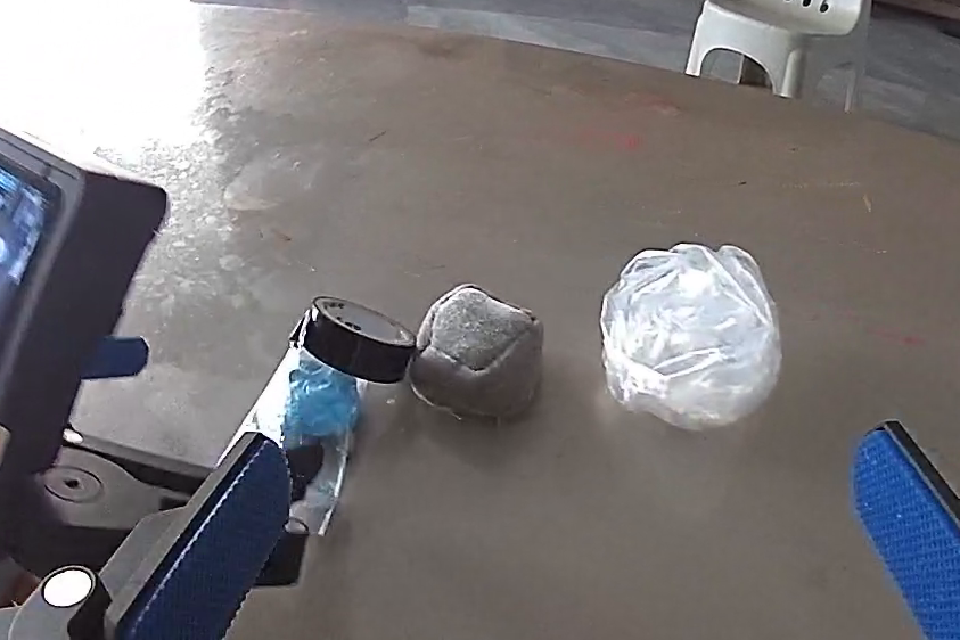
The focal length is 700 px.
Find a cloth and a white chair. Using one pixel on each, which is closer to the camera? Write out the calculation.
Cloth: pixel (483, 353), depth ≈ 27.2 cm
White chair: pixel (785, 11), depth ≈ 137.6 cm
Depths: 27.2 < 137.6
Closer: cloth
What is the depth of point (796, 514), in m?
0.250
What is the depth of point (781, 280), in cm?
37.4
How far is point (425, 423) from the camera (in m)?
0.283
